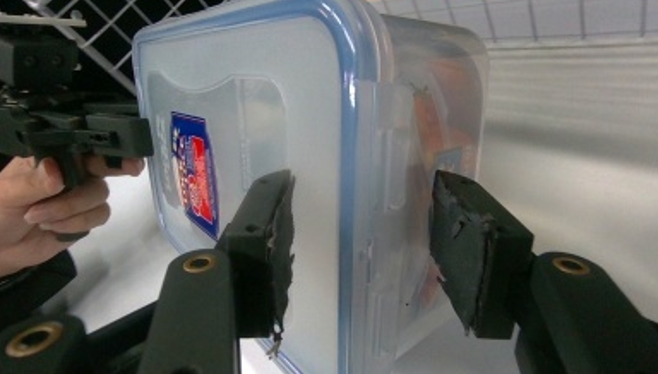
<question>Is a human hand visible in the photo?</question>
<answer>Yes, at the left</answer>
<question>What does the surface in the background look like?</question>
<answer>A plain white surface</answer>
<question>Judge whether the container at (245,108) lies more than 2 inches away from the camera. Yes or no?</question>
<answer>yes</answer>
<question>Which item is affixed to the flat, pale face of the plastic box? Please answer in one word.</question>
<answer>Label</answer>
